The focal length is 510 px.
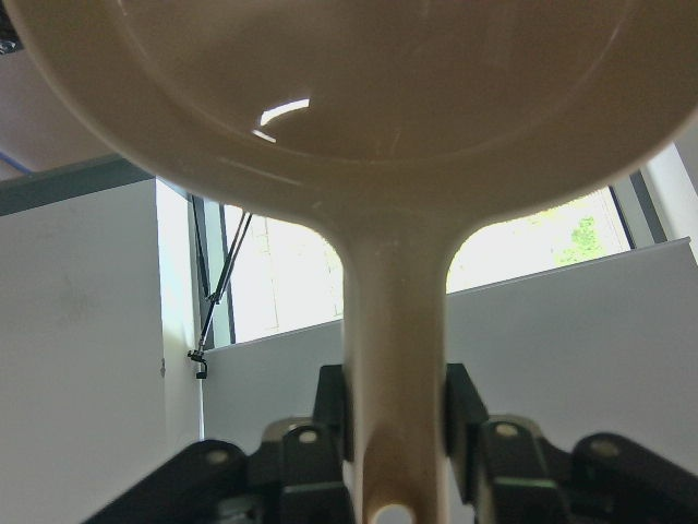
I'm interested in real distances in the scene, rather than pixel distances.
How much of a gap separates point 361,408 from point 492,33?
13.6 cm

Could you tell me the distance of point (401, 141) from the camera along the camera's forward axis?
0.629ft

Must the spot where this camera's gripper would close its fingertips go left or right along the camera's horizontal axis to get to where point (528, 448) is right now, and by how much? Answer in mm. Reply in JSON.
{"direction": "right", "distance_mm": 23}

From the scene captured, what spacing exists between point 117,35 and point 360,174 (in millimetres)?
91

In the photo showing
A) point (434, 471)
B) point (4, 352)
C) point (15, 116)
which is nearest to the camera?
point (434, 471)

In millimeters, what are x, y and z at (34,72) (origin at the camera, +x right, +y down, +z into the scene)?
(-285, -165, 446)

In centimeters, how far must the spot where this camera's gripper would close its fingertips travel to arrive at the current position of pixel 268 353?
194.6

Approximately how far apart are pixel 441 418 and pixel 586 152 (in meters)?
0.094

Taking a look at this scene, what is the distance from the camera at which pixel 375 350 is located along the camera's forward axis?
0.452 feet

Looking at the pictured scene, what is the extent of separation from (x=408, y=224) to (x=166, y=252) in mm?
1851

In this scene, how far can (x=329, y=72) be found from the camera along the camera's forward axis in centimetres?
18.6

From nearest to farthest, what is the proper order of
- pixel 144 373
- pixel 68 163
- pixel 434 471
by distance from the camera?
pixel 434 471 → pixel 68 163 → pixel 144 373

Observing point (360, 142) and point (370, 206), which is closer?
point (370, 206)

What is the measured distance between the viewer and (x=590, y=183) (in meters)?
0.150

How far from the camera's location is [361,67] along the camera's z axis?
0.610 feet

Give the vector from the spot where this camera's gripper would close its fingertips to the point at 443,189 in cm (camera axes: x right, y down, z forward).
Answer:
(1.7, -6.2, 1.0)

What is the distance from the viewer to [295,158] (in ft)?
0.606

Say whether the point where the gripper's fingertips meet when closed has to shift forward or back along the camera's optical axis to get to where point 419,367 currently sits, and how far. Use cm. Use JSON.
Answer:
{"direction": "back", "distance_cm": 2.3}

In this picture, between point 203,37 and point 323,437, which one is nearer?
point 323,437

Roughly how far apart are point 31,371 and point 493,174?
2.091 meters

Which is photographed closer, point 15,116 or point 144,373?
point 15,116

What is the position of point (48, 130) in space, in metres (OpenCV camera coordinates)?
(-0.317, -0.133, 0.521)

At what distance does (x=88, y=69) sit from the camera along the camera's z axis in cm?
14.6

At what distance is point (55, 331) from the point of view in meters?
1.829

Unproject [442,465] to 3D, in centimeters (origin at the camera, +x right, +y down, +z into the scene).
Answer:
(2.2, 5.4, 13.4)

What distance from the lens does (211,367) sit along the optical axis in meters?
2.116

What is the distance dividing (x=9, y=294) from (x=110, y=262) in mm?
438
